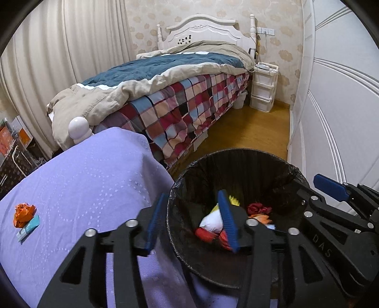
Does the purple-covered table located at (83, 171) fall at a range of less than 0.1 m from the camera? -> No.
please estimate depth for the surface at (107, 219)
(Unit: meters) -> Approximately 0.134 m.
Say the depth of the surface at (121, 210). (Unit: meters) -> Approximately 0.141 m.
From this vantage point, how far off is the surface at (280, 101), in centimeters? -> Approximately 158.5 cm.
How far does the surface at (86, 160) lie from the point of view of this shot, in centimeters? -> Approximately 21.0 cm.
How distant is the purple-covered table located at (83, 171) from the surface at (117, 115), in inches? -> Approximately 9.8 in.
